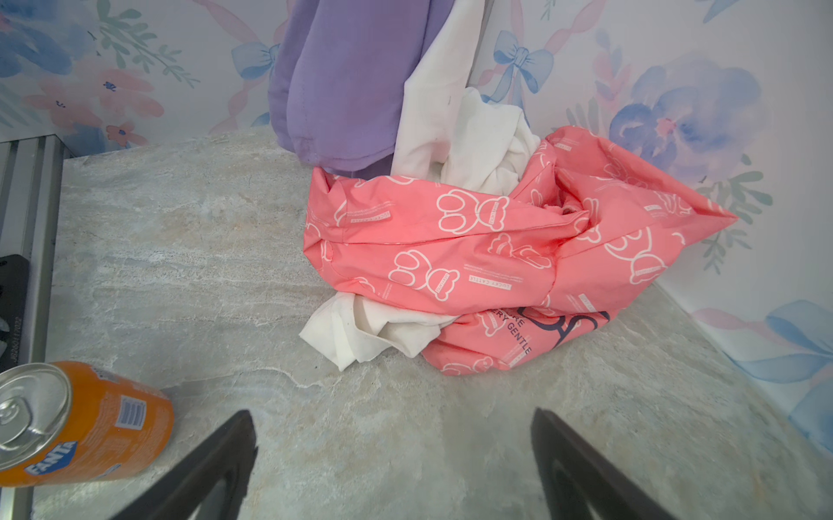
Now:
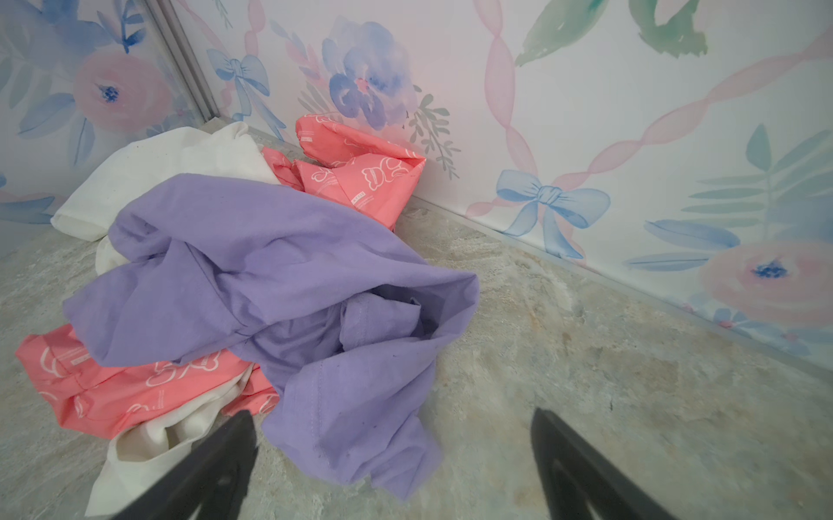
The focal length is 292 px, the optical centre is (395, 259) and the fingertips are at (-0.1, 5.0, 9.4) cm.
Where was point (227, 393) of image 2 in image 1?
[432, 328]
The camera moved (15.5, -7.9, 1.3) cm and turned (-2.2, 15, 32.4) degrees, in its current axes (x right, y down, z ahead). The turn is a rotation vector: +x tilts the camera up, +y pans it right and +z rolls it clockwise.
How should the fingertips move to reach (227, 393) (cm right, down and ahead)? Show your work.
Match in image 1: (432, 328)
Lens distortion: small
With the camera's turn undone = (432, 328) rotated by (2.2, -15, -32.4) degrees = (387, 307)
Disparity in x = 387 − 227 = 160 px
Pixels from centre = 387 − 395 = -8 px
Depth = (focal length × move right − pixels from centre × move ahead) ÷ disparity = (292 × 15.5 − (-8) × 1.3) ÷ 160 = (4526 − (-10.4)) ÷ 160 = 4536.4 ÷ 160 = 28.4 cm
Right of the camera ≈ -16.2 cm
Down from the camera ≈ 12.2 cm
Offset = (right, down, depth) − fingertips = (-16.2, 12.2, 28.4) − (-0.1, 5.0, 9.4) = (-16.1, 7.2, 19.0) cm
Between the fingers? no
